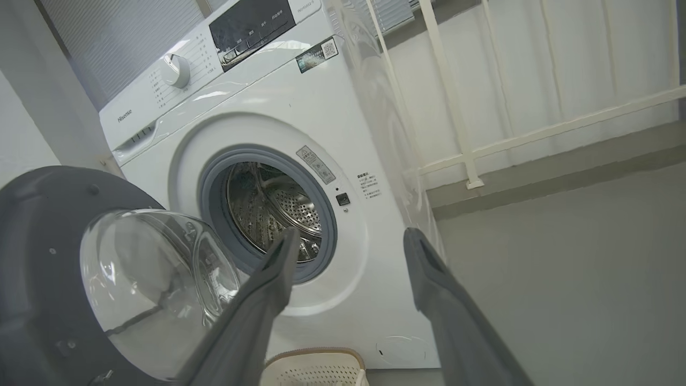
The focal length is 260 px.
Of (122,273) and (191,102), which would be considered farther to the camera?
(191,102)

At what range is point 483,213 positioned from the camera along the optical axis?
1127mm

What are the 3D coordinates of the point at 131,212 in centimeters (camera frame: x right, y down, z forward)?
(-31.5, 3.1, 39.1)

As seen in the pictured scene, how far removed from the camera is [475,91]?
3.592ft

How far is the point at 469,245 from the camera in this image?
0.96m

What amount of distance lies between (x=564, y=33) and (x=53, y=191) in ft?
4.72

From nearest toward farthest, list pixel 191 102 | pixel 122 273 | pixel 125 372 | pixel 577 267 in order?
1. pixel 125 372
2. pixel 122 273
3. pixel 191 102
4. pixel 577 267

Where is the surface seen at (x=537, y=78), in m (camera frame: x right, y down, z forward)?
(0.758, -0.443, 1.005)

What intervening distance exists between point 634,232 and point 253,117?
40.21 inches

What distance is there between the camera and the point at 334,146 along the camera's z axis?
0.43 metres

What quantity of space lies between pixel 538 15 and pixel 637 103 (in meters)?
0.49

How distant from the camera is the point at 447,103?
1.13 metres

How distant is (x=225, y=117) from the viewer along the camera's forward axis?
47.9 cm

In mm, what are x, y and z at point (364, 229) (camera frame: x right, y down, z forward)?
(42, 68, 486)

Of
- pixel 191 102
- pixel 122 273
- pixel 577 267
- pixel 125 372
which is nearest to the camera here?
pixel 125 372

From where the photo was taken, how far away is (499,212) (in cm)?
109.2

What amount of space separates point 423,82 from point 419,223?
82.0cm

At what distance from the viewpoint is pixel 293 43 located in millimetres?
397

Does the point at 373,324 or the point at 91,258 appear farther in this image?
the point at 373,324

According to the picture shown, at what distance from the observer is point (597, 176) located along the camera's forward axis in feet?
3.27

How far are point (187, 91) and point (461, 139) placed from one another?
104.2 cm

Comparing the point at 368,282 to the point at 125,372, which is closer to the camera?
the point at 125,372

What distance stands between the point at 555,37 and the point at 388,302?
1125mm
